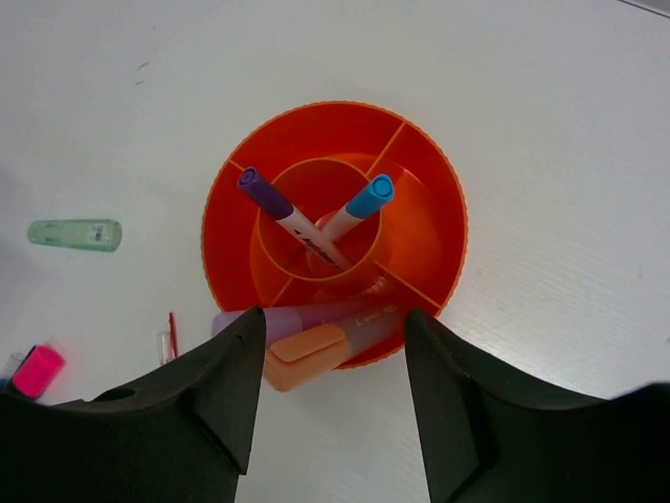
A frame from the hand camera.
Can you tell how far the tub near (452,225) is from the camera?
245 mm
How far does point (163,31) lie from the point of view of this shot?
375 mm
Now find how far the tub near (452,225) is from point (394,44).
184 mm
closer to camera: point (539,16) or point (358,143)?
point (358,143)
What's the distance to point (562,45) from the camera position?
316 mm
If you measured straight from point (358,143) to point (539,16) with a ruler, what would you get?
196 mm
